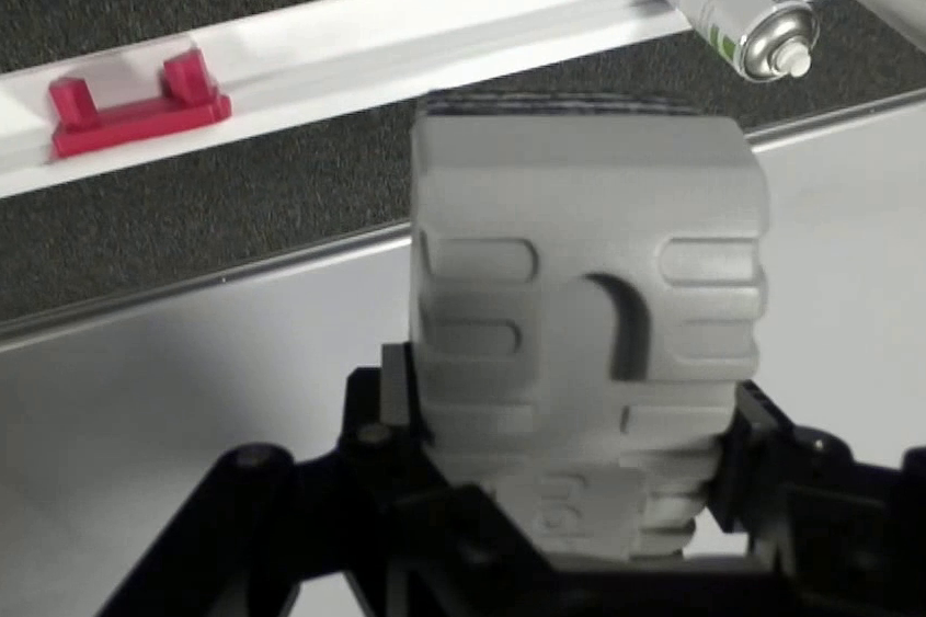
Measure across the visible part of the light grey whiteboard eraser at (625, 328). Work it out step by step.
Real size ≈ 5.6 cm
Endpoints: (410, 325), (754, 330)
Apparent size = √((754 − 410)² + (330 − 325)²) = 344 px
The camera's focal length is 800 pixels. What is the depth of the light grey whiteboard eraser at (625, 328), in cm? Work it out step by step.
Distance from the camera = focal length × real size / apparent size = 800 × 5.6 / 344 = 13.0 cm
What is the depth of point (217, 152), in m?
1.803
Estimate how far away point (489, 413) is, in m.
0.136
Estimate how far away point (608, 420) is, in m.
0.138
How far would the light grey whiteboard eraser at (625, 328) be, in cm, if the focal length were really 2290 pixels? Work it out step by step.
Distance from the camera = focal length × real size / apparent size = 2290 × 5.6 / 344 = 37.3 cm
